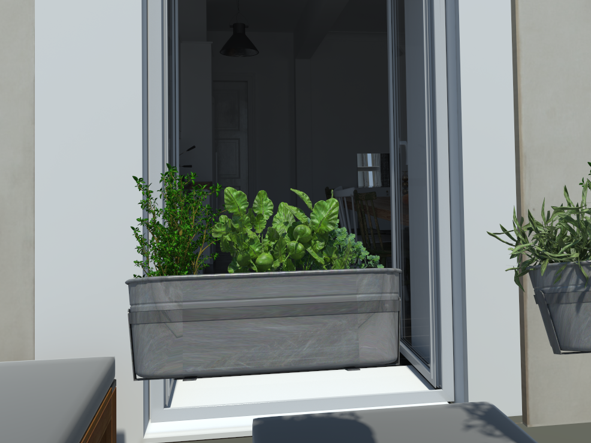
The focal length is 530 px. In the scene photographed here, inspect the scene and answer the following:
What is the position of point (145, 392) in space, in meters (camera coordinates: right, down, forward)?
(-0.55, 0.62, 2.02)

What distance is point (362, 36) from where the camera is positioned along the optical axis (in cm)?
790

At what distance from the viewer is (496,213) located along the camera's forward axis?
81.6 inches

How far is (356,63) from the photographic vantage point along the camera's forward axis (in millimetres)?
7942

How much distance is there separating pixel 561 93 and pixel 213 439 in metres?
1.81

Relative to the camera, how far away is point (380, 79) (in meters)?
8.01

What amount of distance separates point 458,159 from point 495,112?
233 millimetres

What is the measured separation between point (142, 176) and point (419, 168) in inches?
445

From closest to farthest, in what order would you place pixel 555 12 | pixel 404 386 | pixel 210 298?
pixel 210 298
pixel 555 12
pixel 404 386

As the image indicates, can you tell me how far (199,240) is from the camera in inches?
38.3

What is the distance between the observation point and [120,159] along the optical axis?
6.14 feet

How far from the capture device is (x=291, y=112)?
310 inches

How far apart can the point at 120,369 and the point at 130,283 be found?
45.9 inches

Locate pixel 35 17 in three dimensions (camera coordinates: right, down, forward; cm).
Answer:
(-92, -72, 179)

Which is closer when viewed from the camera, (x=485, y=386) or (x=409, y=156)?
(x=485, y=386)

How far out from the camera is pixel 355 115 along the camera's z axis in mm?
8019

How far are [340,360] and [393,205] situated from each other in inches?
75.1

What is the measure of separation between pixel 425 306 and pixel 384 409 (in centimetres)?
1124

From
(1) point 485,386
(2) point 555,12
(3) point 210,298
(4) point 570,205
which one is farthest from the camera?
(1) point 485,386

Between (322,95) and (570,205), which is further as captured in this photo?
(322,95)

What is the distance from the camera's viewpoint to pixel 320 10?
18.0 feet

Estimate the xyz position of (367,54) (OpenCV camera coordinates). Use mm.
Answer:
(1124, -2578, 7956)

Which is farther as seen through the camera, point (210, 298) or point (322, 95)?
point (322, 95)
